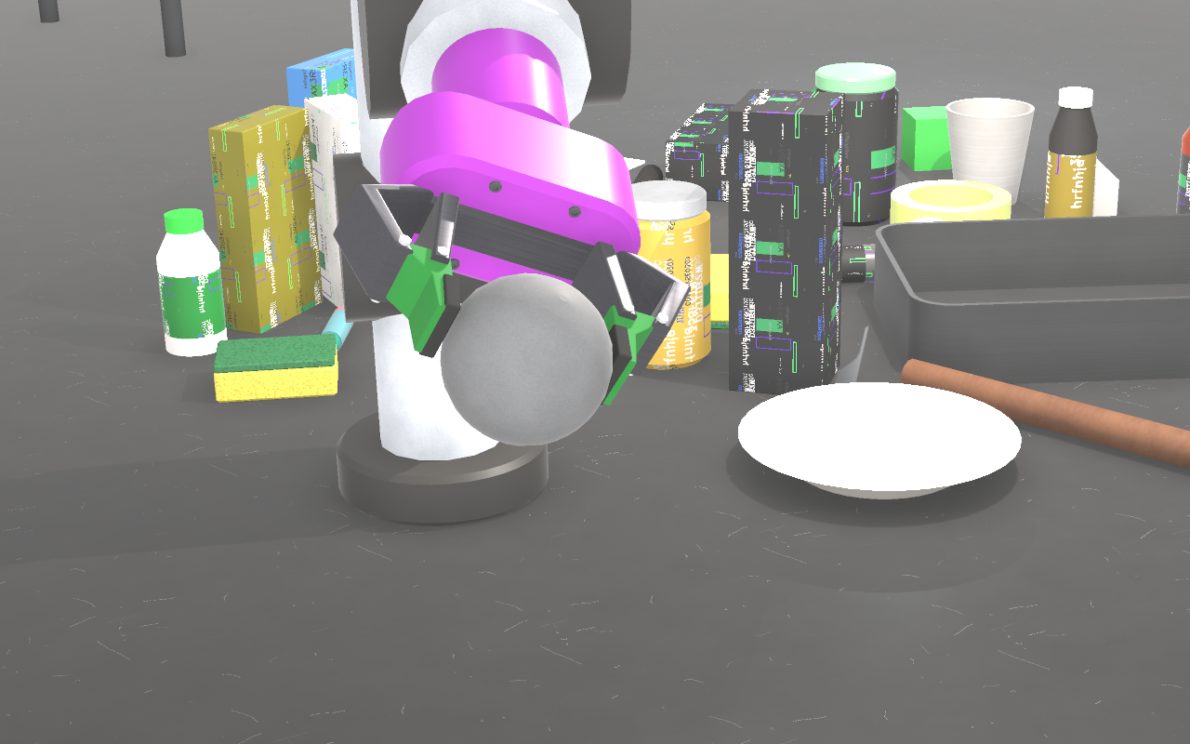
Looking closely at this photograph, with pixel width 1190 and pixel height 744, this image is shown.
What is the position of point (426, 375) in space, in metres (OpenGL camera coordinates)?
(-0.108, -0.002, -1.254)

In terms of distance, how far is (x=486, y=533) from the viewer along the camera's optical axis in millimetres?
1250

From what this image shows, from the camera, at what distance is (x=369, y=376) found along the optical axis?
1.521m

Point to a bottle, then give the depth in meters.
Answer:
(190,285), 1.552 meters

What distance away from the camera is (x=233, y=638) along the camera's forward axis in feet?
3.699

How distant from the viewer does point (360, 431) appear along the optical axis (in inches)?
52.15

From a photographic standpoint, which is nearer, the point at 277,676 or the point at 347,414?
the point at 277,676

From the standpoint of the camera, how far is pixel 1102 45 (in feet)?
8.608

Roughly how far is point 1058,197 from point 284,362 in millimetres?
749

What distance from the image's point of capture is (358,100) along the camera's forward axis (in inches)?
47.65

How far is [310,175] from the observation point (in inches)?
64.88

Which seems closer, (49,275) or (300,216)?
(300,216)

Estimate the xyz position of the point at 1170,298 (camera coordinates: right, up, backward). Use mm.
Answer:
(427, 54, -1450)

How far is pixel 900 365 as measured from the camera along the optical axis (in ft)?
4.963

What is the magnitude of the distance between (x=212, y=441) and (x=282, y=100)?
3.623ft

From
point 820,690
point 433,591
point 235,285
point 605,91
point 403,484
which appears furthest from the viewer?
point 235,285

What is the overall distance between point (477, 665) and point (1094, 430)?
19.62 inches

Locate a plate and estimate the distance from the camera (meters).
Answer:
(879, 438), 1.369 meters

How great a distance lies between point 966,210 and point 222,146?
2.137 feet
